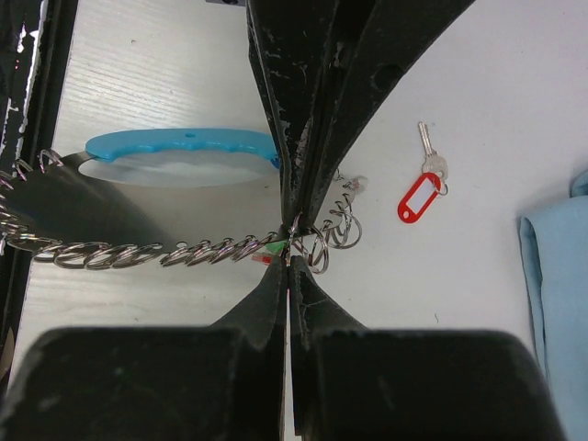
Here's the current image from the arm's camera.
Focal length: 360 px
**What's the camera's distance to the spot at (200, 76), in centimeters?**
Approximately 23.8 centimeters.

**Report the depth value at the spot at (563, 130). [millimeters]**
Approximately 347 millimeters.

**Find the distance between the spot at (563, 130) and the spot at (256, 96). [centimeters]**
Approximately 30.6 centimeters.

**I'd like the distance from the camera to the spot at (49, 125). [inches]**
Approximately 8.3 inches.

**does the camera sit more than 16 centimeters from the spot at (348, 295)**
Yes.

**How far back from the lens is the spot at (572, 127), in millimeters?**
Approximately 351 millimeters.

